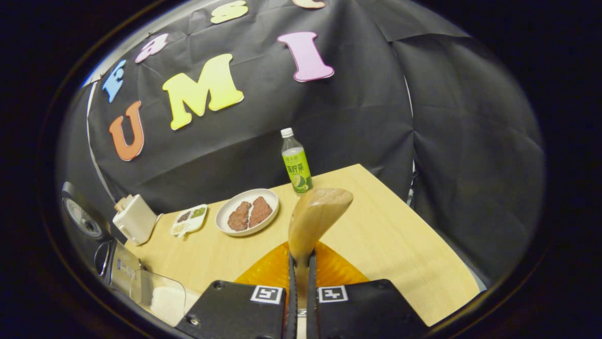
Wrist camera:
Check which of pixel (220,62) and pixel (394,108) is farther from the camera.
pixel (394,108)
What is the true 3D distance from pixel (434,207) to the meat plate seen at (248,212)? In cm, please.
93.3 centimeters
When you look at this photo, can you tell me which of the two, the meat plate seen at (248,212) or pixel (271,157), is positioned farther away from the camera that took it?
pixel (271,157)
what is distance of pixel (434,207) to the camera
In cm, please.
66.7 centimeters
